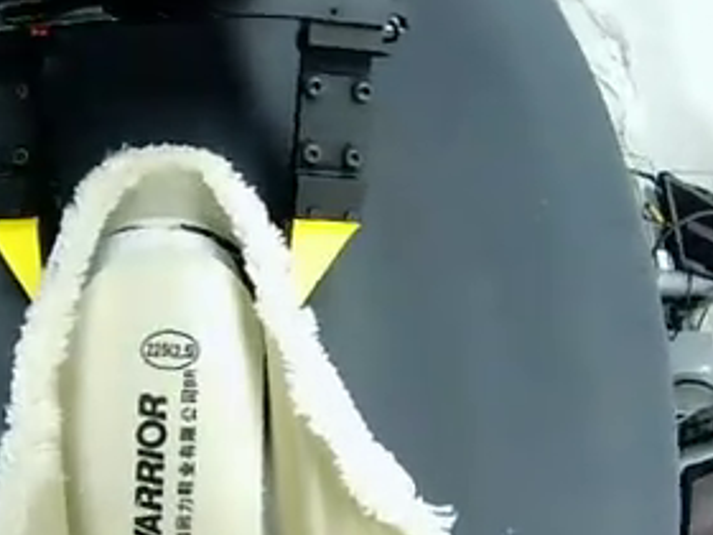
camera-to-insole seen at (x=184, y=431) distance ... 5 inches
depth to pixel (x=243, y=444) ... 6 inches
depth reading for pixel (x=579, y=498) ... 8 inches
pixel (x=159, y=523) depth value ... 5 inches
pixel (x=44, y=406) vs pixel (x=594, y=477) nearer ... Pixel (x=44, y=406)
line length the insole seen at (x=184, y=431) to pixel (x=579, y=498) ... 7 inches
